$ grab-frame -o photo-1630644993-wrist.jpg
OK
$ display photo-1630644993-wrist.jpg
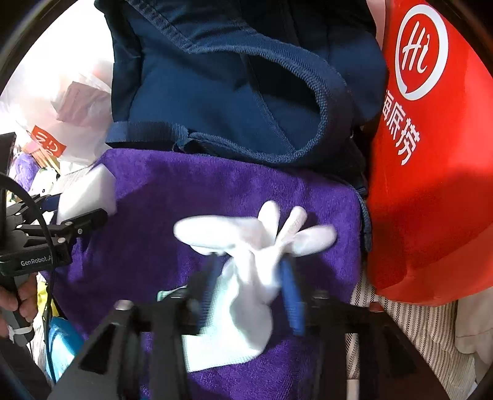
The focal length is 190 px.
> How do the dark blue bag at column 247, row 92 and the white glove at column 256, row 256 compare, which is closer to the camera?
the white glove
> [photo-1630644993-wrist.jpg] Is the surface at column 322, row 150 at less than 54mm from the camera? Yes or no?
no
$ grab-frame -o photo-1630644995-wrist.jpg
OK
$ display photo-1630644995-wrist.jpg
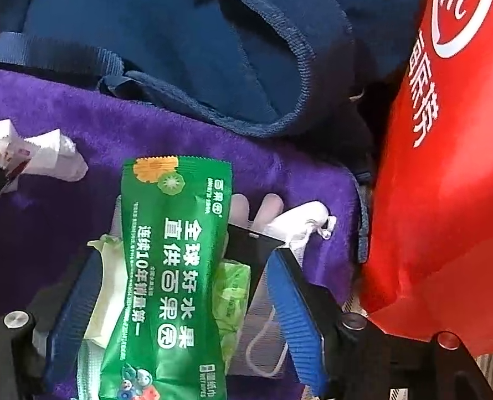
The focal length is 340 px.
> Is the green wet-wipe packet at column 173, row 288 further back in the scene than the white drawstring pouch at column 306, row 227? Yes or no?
no
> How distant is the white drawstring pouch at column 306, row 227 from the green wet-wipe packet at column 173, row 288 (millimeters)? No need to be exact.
78mm
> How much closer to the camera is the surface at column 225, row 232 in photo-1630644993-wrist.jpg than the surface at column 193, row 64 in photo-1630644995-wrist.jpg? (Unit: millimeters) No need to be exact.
113mm
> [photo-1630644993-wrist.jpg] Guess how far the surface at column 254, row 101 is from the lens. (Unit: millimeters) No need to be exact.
172mm
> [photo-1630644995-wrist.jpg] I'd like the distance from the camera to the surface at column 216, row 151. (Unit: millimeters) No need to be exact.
209mm
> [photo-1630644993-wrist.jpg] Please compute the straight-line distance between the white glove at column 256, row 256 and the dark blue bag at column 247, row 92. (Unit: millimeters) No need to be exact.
169mm
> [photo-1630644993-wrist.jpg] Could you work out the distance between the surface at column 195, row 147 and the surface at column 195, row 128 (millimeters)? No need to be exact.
32mm
